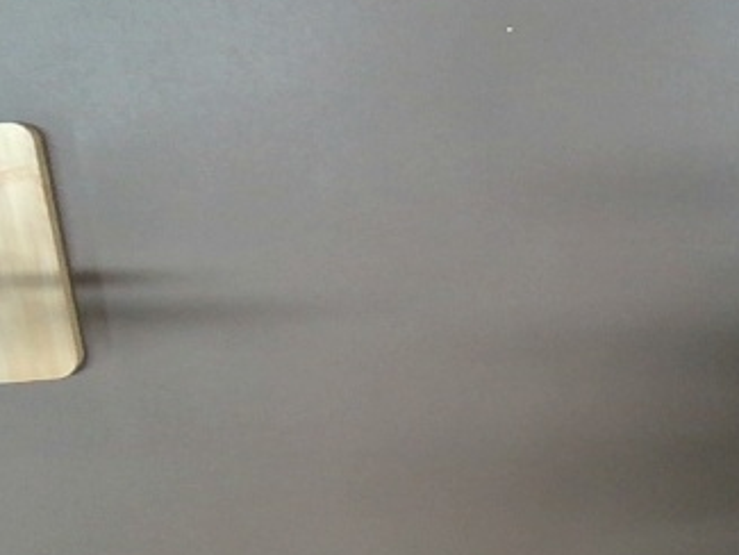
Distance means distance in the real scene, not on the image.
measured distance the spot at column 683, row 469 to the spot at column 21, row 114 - 48.5cm
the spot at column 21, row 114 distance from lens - 56.7cm
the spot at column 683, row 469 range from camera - 58.6cm
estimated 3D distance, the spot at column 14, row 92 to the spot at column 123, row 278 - 12.6cm
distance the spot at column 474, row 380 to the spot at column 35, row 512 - 31.2cm
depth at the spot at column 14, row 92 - 56.5cm
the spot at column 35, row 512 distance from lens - 61.9cm
